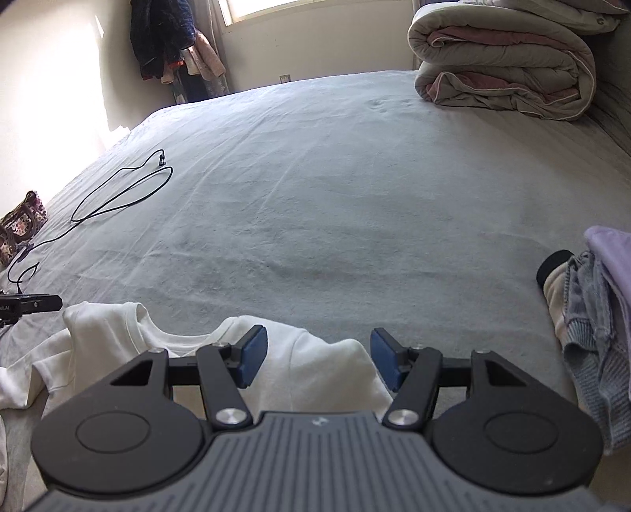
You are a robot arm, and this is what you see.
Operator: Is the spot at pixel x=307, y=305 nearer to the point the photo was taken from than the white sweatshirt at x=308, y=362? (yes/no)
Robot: no
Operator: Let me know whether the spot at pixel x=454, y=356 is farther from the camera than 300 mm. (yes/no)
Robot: no
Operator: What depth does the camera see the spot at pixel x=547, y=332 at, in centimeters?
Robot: about 17.7 cm
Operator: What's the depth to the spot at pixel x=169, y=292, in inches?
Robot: about 11.8 in
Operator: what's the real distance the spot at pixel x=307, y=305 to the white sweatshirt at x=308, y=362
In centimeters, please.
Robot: about 8.0 cm
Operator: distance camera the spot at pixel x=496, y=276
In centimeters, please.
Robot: about 22.8 cm
